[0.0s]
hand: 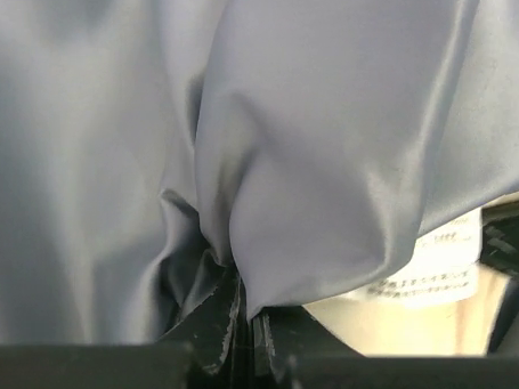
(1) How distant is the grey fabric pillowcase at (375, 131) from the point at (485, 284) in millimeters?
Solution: Approximately 85 mm
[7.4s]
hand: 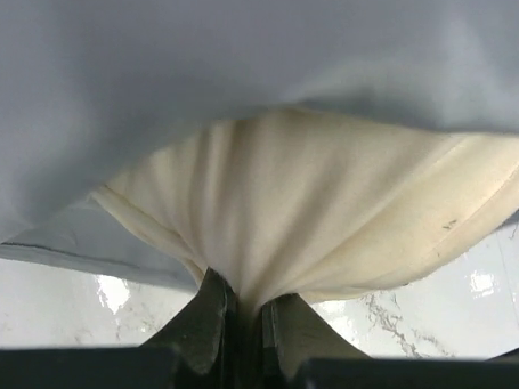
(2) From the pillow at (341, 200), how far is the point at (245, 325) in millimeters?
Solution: Approximately 38 mm
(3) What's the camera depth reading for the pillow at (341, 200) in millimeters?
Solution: Approximately 107 mm
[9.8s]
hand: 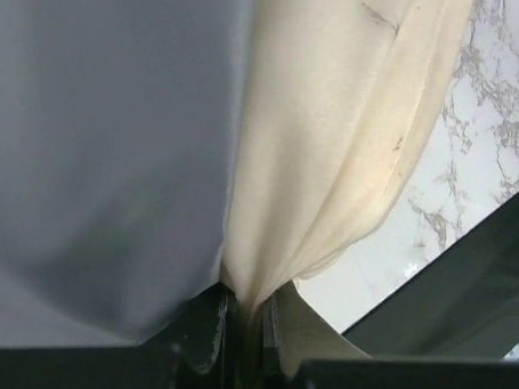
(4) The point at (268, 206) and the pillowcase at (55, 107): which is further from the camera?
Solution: The pillowcase at (55, 107)
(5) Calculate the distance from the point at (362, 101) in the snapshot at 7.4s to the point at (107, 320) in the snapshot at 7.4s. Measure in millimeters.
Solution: Approximately 204 mm
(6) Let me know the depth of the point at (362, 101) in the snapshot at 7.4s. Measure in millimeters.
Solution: Approximately 110 mm
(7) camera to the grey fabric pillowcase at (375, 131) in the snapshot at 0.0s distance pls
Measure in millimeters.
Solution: Approximately 100 mm
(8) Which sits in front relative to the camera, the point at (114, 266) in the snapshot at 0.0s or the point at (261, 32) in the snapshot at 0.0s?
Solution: The point at (261, 32) in the snapshot at 0.0s
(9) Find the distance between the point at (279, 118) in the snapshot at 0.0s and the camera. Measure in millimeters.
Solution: Approximately 107 mm
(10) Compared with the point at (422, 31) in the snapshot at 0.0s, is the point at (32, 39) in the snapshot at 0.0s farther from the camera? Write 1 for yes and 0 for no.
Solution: 1
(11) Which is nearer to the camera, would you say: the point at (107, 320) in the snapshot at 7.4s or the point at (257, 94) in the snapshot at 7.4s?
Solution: The point at (257, 94) in the snapshot at 7.4s
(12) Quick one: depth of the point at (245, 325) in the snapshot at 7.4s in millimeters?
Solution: Approximately 90 mm
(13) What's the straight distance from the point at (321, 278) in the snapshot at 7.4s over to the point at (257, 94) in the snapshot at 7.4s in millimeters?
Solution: Approximately 48 mm
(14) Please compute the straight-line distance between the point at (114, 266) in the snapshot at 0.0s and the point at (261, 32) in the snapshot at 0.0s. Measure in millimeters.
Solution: Approximately 88 mm
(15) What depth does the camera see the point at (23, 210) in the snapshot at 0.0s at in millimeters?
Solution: Approximately 147 mm
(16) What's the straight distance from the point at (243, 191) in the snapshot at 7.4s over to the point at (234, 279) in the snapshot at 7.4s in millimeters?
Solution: Approximately 22 mm
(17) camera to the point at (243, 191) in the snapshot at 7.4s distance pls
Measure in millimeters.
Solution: Approximately 109 mm
